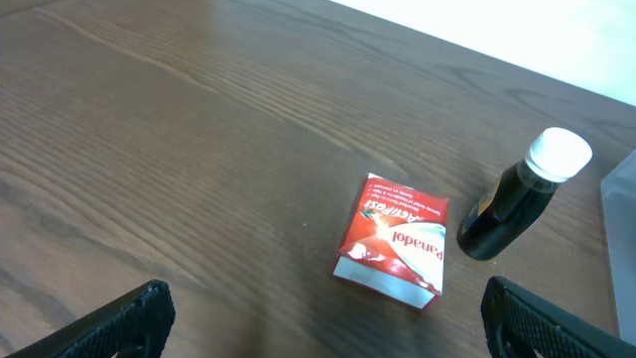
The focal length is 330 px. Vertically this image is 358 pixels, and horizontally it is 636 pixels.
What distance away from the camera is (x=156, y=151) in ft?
0.961

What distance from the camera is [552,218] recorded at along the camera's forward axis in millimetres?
310

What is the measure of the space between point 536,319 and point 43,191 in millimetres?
316

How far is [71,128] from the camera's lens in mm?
296

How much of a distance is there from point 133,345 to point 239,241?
0.167 metres

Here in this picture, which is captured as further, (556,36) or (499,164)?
(556,36)

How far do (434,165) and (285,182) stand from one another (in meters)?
0.156

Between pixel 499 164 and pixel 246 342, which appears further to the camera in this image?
pixel 499 164

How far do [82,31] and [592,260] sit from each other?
603mm

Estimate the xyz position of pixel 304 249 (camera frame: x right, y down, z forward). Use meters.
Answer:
(-0.010, 0.054, 0.249)

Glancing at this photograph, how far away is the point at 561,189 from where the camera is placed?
0.340 metres

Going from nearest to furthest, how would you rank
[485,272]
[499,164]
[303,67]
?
[485,272]
[499,164]
[303,67]

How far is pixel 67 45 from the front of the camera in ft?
1.246

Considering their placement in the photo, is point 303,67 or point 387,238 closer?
point 387,238

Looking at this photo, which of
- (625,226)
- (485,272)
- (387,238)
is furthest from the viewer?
(625,226)

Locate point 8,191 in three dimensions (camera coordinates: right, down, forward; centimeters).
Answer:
(-23.4, 0.9, 24.6)

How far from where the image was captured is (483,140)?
377 millimetres

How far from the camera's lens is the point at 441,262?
0.221 metres

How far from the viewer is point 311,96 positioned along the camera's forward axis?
0.383m

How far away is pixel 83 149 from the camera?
0.282 m

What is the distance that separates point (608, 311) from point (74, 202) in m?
0.422

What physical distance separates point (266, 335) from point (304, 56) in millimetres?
353

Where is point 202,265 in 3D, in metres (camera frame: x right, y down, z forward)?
(-0.081, 0.061, 0.230)
